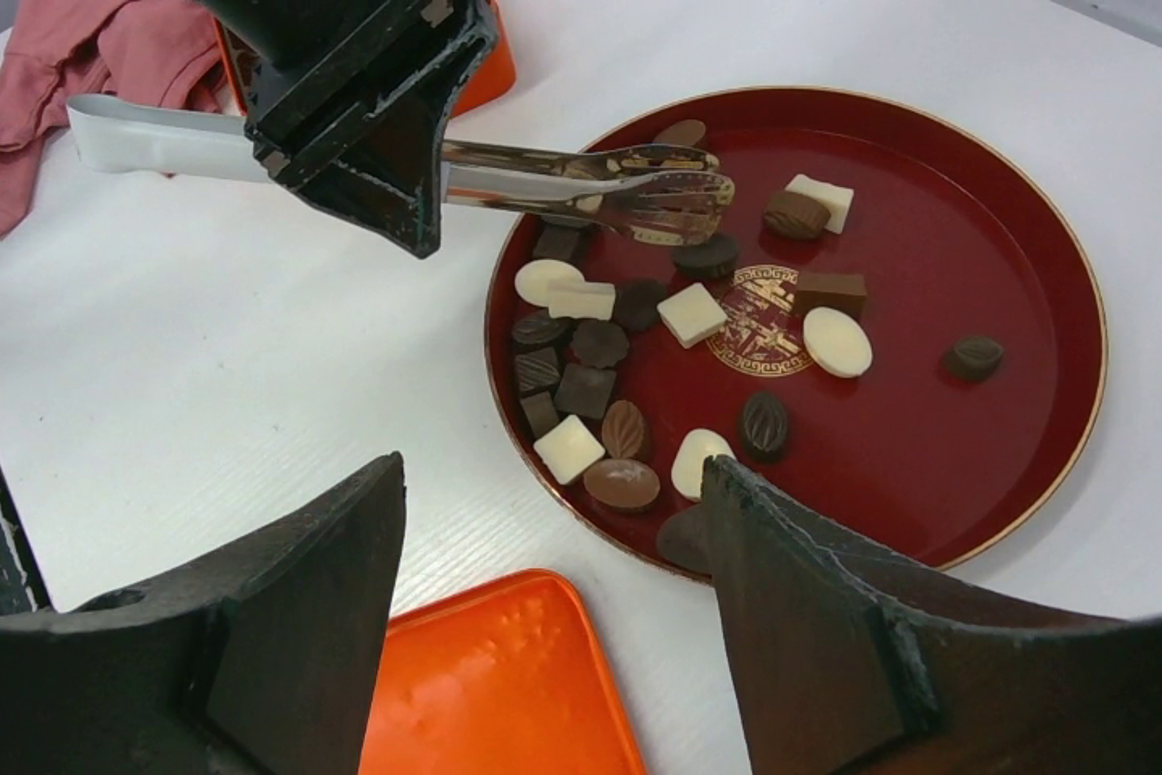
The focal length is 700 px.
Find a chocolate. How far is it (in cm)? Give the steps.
Pixel: (620, 480)
Opposite edges: (585, 485), (660, 485)
Size in the image = 660 − 585 = 75 px
Actual size ≈ 3.6 cm
Depth = focal length × actual size / size in the image = 700 × 3.6 / 75 = 33.6 cm
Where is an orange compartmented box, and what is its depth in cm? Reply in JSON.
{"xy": [497, 695], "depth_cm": 31.5}
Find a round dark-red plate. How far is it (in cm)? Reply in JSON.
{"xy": [930, 456], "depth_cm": 33.0}
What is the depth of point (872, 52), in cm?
45.5
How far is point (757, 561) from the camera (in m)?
0.108
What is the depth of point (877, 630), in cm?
6.7
